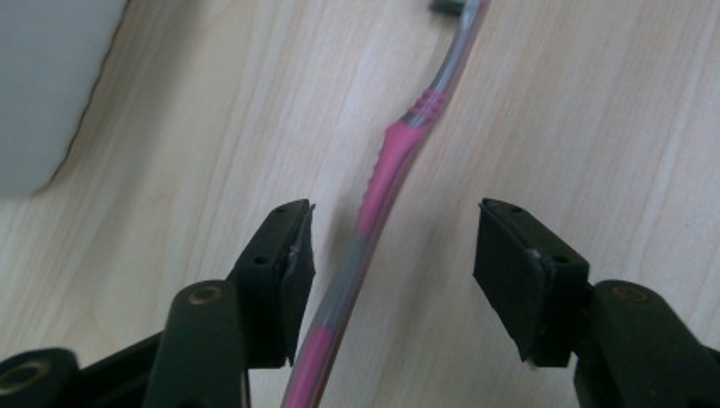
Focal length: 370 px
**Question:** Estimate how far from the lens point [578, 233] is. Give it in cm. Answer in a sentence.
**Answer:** Relative to the camera, point [578, 233] sits at a depth of 12.6 centimeters.

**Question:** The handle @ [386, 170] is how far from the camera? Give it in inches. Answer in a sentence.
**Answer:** Along the camera's viewing axis, the handle @ [386, 170] is 4.9 inches out.

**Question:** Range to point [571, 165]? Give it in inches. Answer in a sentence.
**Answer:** From the lens, point [571, 165] is about 5.0 inches away.

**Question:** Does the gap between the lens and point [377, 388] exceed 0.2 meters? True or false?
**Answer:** false

